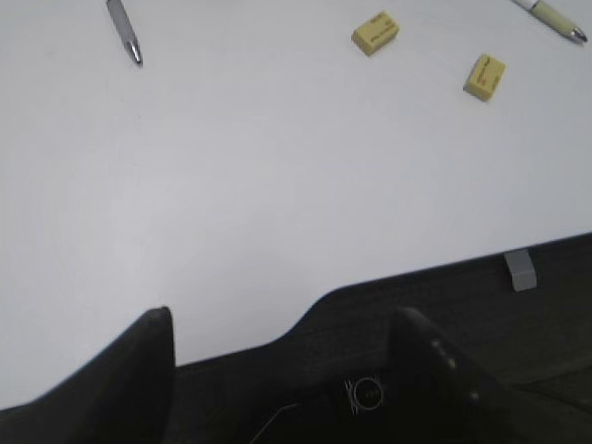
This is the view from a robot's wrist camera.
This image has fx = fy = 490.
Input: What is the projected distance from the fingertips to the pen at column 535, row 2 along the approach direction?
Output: Roughly 0.357 meters ahead of the tips.
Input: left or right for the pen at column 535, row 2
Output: Easy: right.
